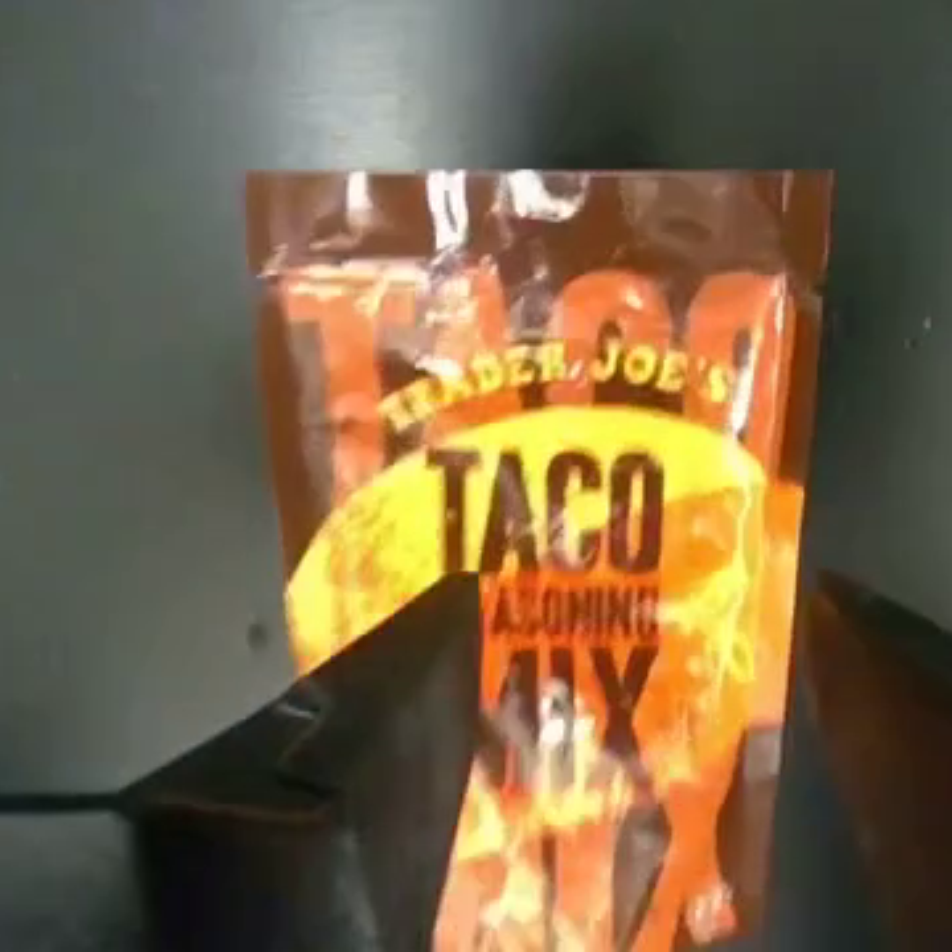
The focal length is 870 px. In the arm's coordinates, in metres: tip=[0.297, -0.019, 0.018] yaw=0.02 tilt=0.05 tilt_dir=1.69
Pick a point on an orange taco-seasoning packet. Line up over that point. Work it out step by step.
Orange taco-seasoning packet: pixel (543, 503)
Spot straight below the gripper: (656, 596)
Error right in the image ≈ -0.015 m
Error up in the image ≈ 0.013 m
Image right, in the arm's axes = (cos(yaw), sin(yaw)) = (cos(0.02), sin(0.02)) = (1.000, 0.020)
Image up, in the arm's axes = (-sin(yaw), cos(yaw)) = (-0.020, 1.000)
Move = error right * image right + error up * image up = -0.015 * (1.000, 0.020) + 0.013 * (-0.020, 1.000) = (-0.015, 0.013) m
Target = tip + move = (0.297, -0.019) + (-0.015, 0.013) = (0.282, -0.006) m
Length of the move = sqrt((-0.015)^2 + 0.013^2) = 0.01985 m
Lined up before the move (within 0.02 m)? 0.01985 < 0.02, so yes
